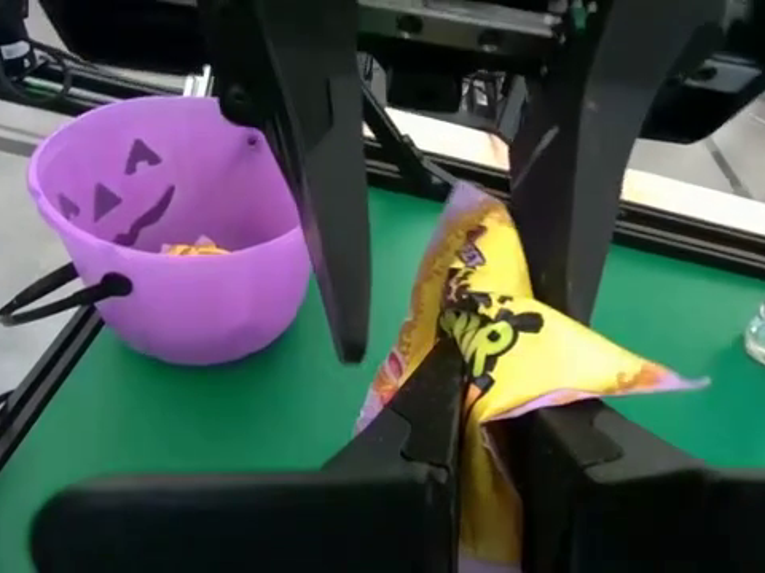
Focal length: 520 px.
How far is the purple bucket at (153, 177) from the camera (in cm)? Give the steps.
Actual span ≈ 19.4 cm
Edge pixels: (111, 106), (256, 351)
Apparent span = √((256 - 111)² + (351 - 106)²) = 285 px
Distance = focal length · actual span / apparent span = 520 · 19.4 / 285 = 35.4 cm
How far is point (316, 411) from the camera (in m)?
0.374
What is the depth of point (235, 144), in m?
0.411
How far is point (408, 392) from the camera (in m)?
0.080
